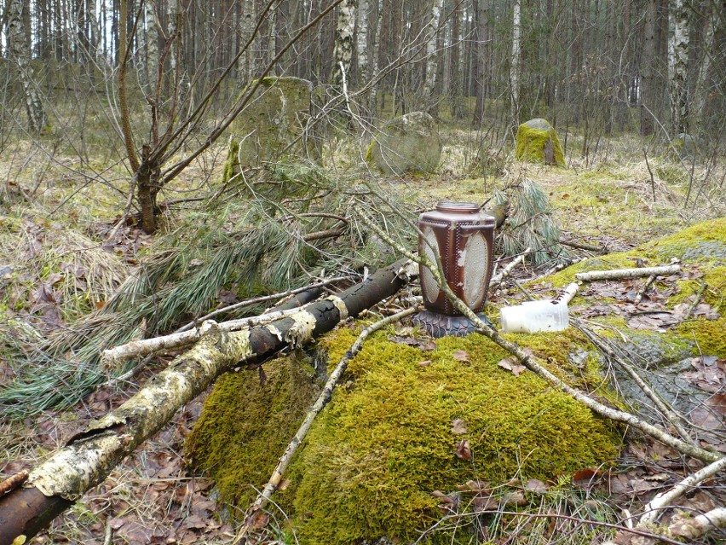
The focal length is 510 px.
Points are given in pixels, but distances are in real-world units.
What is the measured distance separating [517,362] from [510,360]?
0.03 metres

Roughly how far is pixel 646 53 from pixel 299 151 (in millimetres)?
15507

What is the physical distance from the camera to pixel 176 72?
156 inches

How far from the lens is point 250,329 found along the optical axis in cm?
231

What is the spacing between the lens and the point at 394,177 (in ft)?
25.8

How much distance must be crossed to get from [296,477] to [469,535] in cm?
78

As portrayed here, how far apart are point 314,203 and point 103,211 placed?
8.65 feet

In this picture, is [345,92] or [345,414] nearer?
[345,414]

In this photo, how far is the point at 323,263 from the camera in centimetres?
359

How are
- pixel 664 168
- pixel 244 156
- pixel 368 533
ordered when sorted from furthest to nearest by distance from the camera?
1. pixel 664 168
2. pixel 244 156
3. pixel 368 533

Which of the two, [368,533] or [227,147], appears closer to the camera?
[368,533]

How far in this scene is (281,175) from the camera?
4016 mm

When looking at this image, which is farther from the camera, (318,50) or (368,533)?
(318,50)

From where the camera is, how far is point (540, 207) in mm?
4973

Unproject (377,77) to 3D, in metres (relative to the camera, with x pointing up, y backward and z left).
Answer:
(1.81, -4.71, -0.13)

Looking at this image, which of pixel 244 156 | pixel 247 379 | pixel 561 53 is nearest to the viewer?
pixel 247 379

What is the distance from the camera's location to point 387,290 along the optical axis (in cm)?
303

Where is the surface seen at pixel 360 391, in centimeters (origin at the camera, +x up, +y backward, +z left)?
(-50, -216, 1)

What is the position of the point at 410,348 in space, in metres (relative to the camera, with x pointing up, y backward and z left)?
(-0.36, -2.40, -0.22)

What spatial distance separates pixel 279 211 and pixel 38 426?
82.5 inches

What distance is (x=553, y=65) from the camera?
17172 mm

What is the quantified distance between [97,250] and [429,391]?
3.38m

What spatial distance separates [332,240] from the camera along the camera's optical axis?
12.8 feet
